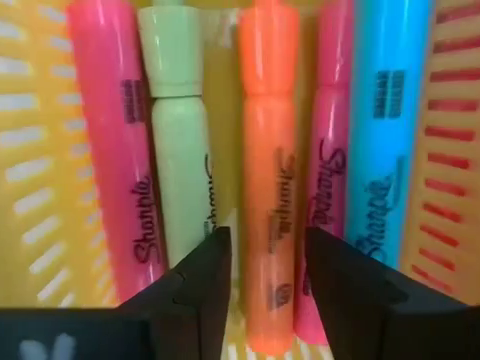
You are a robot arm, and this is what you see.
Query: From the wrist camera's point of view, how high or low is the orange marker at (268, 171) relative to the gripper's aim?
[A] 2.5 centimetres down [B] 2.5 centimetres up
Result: [B] 2.5 centimetres up
